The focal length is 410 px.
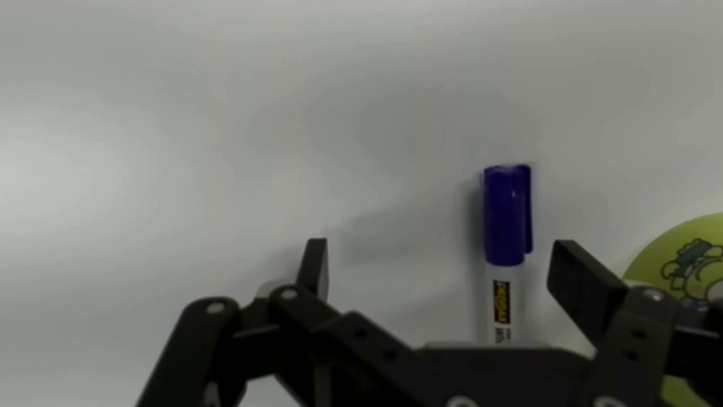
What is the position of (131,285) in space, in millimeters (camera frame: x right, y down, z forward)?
(-98, 34, 176)

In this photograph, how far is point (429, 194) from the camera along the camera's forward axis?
16.8cm

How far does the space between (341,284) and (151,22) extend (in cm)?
12.2

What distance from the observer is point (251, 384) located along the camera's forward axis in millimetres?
190

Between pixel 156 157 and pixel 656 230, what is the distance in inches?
8.09

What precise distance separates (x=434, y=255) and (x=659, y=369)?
9.9 cm

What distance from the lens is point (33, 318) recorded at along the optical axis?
179 mm

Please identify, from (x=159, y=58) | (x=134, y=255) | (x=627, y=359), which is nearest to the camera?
(x=627, y=359)

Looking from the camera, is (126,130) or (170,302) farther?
(170,302)

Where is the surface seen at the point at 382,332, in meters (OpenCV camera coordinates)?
(0.004, 0.028, 0.093)

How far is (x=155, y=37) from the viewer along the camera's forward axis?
14.8 centimetres

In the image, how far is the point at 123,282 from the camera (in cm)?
17.5

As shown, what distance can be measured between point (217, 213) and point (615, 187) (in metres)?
0.162

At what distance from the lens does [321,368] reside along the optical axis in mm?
96

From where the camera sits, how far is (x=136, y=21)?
5.77 inches

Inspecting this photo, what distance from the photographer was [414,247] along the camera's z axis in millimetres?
174

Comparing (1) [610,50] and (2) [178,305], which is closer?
(1) [610,50]
